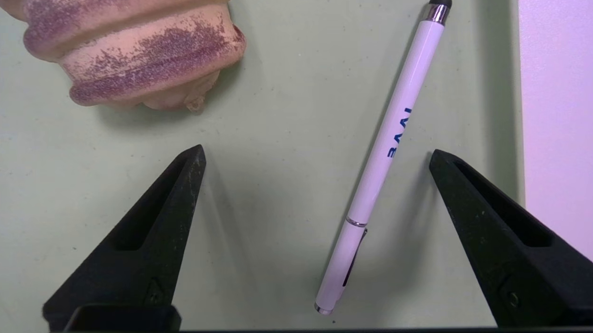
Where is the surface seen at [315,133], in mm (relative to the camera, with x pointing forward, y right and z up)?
(125, 8, 13)

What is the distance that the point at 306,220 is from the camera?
0.134 meters

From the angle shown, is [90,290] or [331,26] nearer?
[90,290]

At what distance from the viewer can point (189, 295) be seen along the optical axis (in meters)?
0.145

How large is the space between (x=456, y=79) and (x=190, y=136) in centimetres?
10.9

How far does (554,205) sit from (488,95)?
0.202 ft

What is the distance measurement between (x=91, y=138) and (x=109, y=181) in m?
0.019

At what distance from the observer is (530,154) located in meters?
0.129

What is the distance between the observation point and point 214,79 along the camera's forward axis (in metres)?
0.107

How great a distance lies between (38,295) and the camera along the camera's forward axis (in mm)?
145

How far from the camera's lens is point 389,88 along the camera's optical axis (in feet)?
0.394

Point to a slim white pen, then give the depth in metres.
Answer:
(386,151), 0.119 metres

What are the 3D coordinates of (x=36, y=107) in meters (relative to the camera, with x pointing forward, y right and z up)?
(0.123, -0.106, 0.024)

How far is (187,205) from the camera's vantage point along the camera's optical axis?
0.102 meters

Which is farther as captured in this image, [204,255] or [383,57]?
[204,255]

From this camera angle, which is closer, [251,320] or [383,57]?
[383,57]

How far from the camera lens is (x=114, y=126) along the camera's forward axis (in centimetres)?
12.4

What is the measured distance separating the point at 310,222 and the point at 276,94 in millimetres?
57
